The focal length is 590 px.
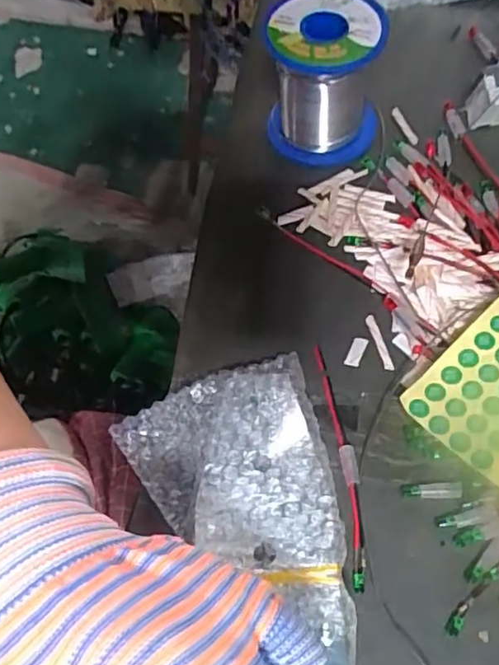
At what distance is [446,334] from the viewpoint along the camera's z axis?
0.964 feet

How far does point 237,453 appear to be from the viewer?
260 millimetres

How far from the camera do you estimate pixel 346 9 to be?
1.151 ft

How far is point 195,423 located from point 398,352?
11.1cm

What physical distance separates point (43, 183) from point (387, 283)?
4.408ft

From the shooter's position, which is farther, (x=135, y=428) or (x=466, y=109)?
(x=466, y=109)

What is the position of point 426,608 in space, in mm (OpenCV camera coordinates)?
(77, 120, 237)

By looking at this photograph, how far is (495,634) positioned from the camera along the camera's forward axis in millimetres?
229

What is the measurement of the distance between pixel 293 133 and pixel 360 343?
14.5 centimetres

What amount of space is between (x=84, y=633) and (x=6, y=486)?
6.1cm

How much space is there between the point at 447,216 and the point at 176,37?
1634mm

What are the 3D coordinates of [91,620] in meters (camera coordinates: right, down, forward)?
(-0.043, 0.079, 0.151)

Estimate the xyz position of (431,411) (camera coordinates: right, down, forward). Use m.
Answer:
(0.086, 0.039, 0.270)

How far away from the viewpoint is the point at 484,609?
9.16 inches

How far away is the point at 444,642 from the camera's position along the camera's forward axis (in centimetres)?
22.9

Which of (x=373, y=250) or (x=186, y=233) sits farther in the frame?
(x=186, y=233)

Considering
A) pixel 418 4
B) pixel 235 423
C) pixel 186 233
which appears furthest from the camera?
pixel 186 233

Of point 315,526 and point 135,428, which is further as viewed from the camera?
point 135,428

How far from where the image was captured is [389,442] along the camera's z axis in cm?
27.7

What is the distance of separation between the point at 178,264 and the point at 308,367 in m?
0.725

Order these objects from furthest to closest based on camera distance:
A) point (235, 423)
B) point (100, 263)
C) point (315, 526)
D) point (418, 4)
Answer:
point (100, 263)
point (418, 4)
point (235, 423)
point (315, 526)

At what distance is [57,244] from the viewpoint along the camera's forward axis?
953 mm

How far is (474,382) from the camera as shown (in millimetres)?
273
